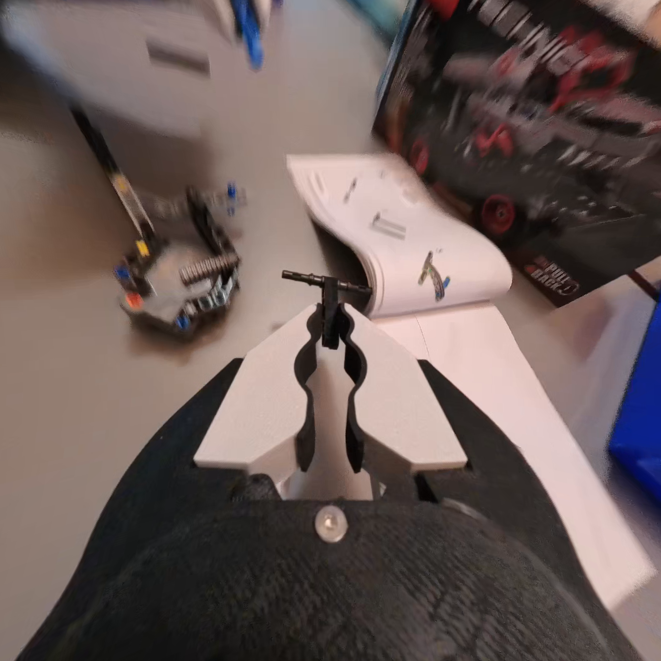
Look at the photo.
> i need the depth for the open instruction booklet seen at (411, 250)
7.8in
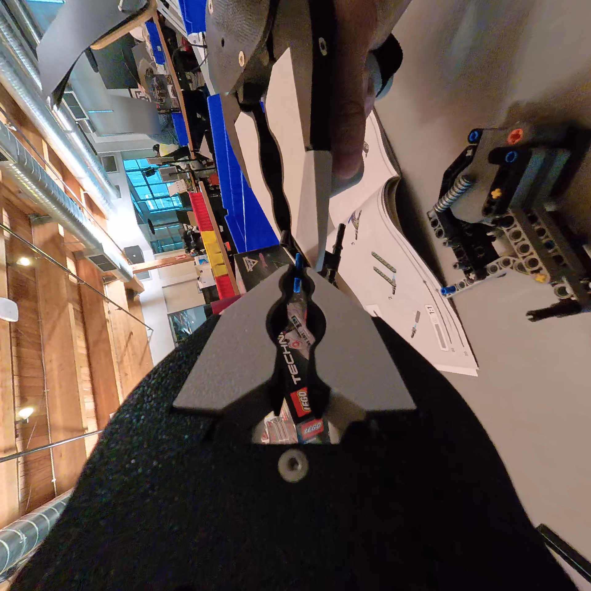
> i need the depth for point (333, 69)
4.5in
